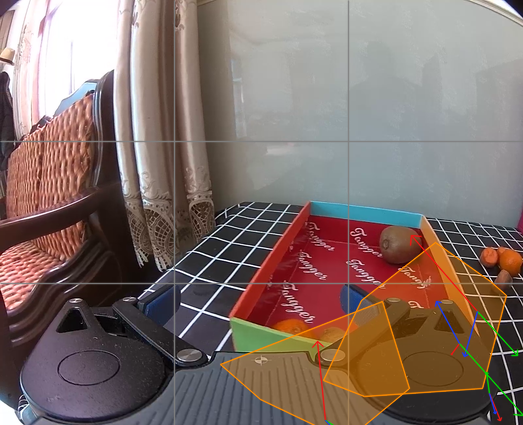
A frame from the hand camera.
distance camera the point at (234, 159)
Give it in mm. approx. 570 millimeters
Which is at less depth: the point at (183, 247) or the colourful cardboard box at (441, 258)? the colourful cardboard box at (441, 258)
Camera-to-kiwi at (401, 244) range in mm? approx. 260 millimeters
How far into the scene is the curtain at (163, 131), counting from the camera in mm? approx. 469 millimeters
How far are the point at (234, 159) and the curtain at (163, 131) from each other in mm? approx. 182 millimeters
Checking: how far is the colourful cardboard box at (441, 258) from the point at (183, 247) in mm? approx. 525 millimeters
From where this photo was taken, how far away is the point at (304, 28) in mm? approx. 391 millimeters
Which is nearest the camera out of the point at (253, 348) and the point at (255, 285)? the point at (253, 348)
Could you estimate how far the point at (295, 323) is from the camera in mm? approx. 166 millimeters
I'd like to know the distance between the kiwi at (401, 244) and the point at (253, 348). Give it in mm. approx. 216 millimeters
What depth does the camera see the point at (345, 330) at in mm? approx. 194 millimeters
